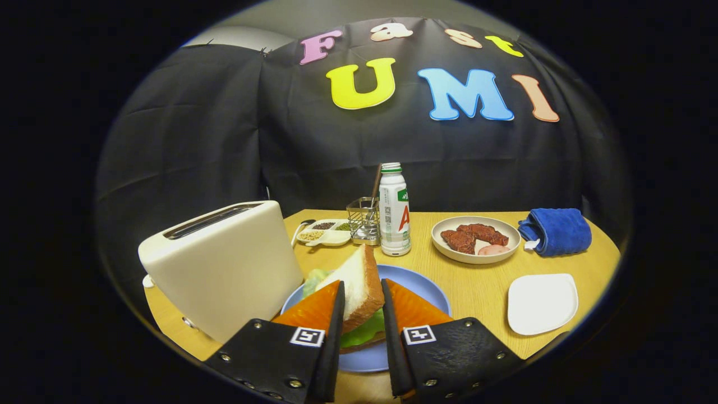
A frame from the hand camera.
### Someone facing the camera is told to glance toward the white toaster. With 12 o'clock straight ahead, should they glance nearer 3 o'clock or 9 o'clock?
3 o'clock

### Using pixel coordinates with the origin at the top-left corner, does the white toaster have a smaller x value than the white bottle seen at (392, 184)?
Yes

### If a second camera were placed far out along the first camera's view direction, facing back at it, which object would it see as closer, the white toaster or the white bottle seen at (392, 184)?
The white bottle

